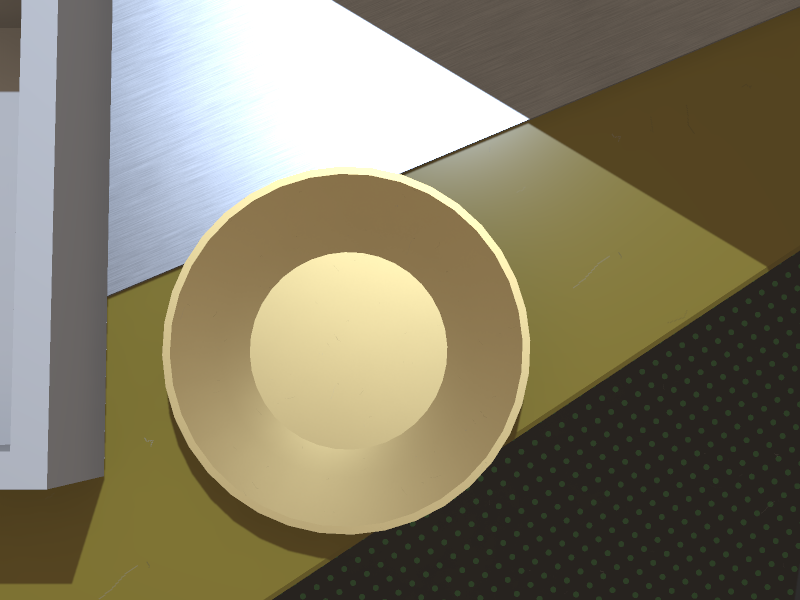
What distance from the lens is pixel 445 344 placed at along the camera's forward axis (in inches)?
18.66

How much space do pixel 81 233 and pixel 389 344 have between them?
129 mm

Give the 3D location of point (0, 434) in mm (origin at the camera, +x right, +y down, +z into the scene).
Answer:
(-163, 55, 470)

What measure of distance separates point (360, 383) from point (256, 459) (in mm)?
52

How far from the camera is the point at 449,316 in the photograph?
1.553 feet

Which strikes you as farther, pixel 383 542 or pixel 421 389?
pixel 383 542

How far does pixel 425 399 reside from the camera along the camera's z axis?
0.472m

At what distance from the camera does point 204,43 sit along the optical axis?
1.599 ft

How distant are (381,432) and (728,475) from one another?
82.1cm

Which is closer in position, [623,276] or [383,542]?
[623,276]

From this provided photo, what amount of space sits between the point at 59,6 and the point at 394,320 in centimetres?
17.6

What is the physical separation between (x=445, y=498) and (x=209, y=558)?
0.102 meters

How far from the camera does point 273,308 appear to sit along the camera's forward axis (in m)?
0.476

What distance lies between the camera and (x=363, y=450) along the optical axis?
1.541 ft

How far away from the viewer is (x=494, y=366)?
0.461 metres

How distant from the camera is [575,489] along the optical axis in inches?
47.34

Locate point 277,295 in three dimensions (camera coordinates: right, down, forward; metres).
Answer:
(-0.051, -0.002, 0.476)

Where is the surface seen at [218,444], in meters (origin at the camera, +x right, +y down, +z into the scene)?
(-0.072, 0.057, 0.456)

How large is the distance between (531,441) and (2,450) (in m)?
0.852

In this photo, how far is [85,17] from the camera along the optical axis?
1.468ft
